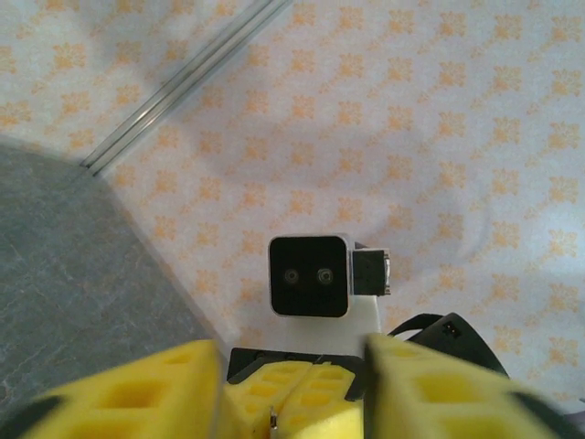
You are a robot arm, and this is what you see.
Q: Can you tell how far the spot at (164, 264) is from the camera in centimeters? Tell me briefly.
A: Maybe 70.4 cm.
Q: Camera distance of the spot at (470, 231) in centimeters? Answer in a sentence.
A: The spot at (470, 231) sits about 64.8 cm away.
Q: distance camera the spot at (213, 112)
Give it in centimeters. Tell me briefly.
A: 73.2 cm from the camera.
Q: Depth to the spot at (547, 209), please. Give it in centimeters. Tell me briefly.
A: Depth: 62.6 cm.
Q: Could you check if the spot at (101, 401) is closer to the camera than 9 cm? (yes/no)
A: Yes
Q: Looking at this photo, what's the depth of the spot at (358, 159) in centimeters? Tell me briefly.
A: 68.4 cm.
